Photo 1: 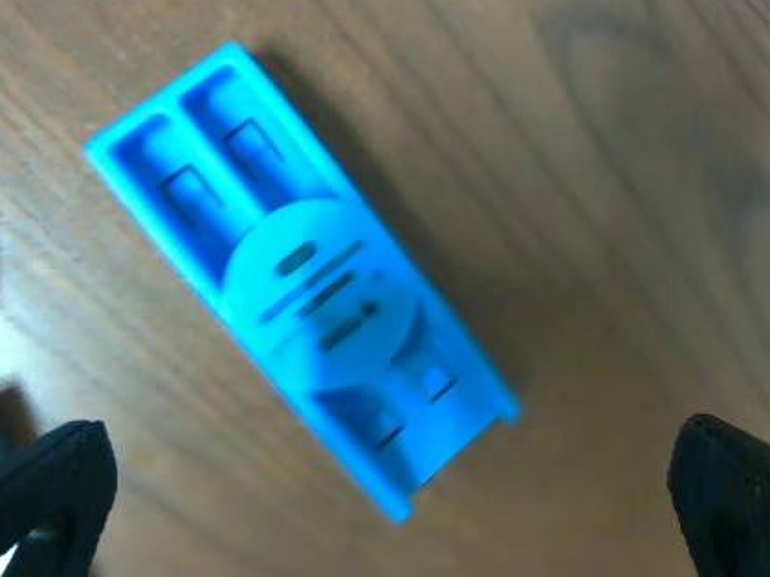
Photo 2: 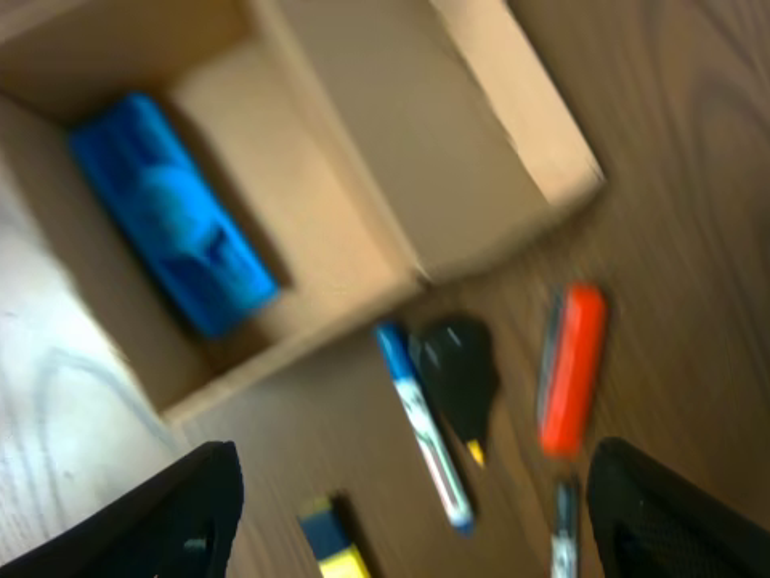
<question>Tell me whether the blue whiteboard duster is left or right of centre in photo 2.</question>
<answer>Left</answer>
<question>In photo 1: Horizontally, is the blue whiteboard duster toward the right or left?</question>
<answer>Left</answer>
